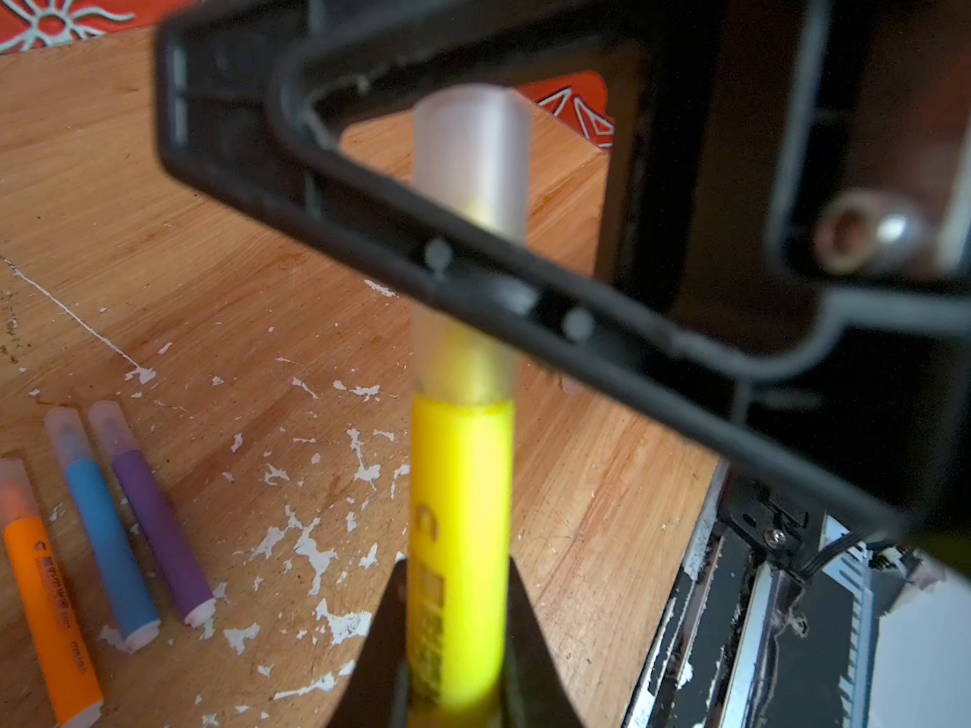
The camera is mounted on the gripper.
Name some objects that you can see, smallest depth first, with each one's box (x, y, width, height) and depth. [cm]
- blue marker: [45, 407, 115, 246], 20.8 cm
- purple marker: [88, 401, 127, 227], 21.7 cm

